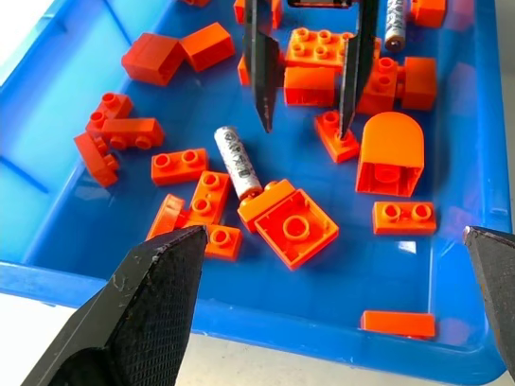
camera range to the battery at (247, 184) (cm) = 19
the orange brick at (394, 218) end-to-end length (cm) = 3
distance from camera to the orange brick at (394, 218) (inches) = 7
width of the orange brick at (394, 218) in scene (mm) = 16
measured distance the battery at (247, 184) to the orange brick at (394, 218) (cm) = 7
